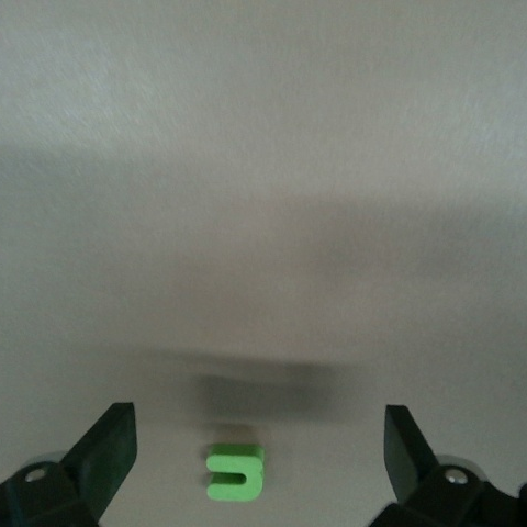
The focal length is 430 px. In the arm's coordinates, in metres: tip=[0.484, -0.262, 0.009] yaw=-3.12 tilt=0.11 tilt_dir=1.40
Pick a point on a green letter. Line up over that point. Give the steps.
Green letter: pixel (234, 470)
Spot straight below the gripper: (263, 406)
Offset right in the picture ~ -0.013 m
Offset up in the picture ~ -0.026 m
Picture right, in the arm's axes = (cos(yaw), sin(yaw)) = (cos(-3.12), sin(-3.12)) = (-1.000, -0.022)
Picture up, in the arm's axes = (-sin(yaw), cos(yaw)) = (0.022, -1.000)
Move = offset right * picture right + offset up * picture up = -0.013 * (-1.000, -0.022) + (-0.026) * (0.022, -1.000) = (0.012, 0.026) m
New position = tip + move = (0.484, -0.262) + (0.012, 0.026) = (0.496, -0.236) m
Distance to move = sqrt(0.012**2 + 0.026**2) = 0.029 m
Lined up before the move (within 0.02 m)? 0.029 >= 0.02, so no
